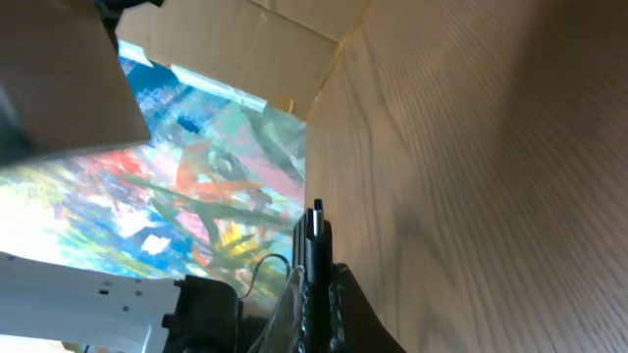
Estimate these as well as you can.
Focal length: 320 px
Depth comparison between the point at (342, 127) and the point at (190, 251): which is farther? the point at (190, 251)
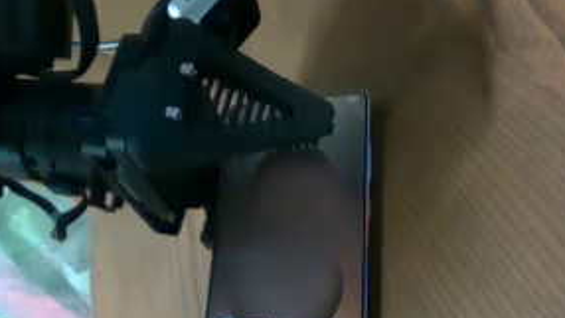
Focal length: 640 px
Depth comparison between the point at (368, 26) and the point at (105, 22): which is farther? the point at (105, 22)
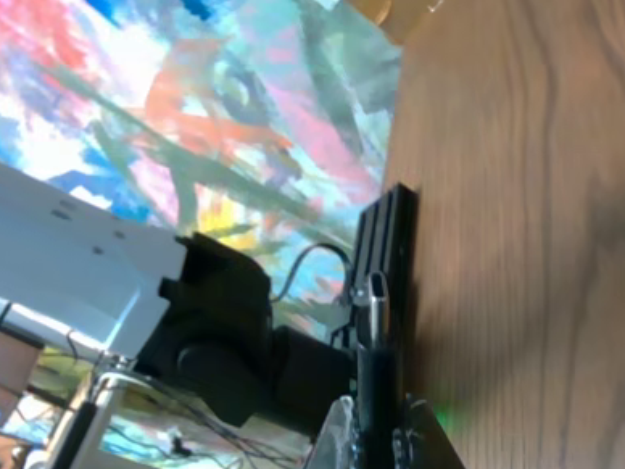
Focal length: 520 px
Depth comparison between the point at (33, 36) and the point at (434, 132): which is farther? the point at (33, 36)
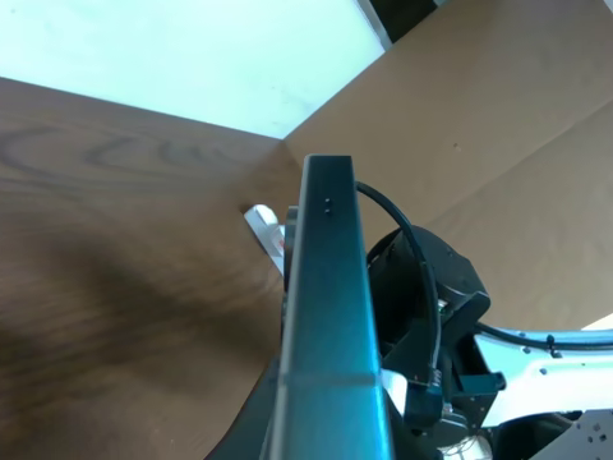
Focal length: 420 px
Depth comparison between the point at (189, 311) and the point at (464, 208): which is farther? the point at (464, 208)
